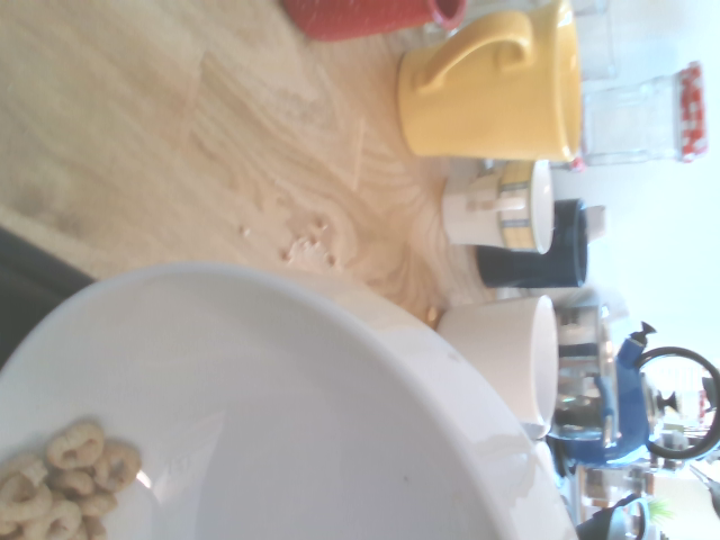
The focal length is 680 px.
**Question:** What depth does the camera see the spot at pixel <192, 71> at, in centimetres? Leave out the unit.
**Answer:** 28.1

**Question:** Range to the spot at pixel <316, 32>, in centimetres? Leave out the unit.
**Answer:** 35.5

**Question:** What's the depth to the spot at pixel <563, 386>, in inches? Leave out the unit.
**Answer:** 31.7

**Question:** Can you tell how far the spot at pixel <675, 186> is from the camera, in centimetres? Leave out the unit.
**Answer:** 78.5

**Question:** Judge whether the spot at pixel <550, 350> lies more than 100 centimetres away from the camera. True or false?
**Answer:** False

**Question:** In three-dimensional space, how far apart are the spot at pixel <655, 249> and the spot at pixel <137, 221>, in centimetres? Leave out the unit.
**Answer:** 77.5

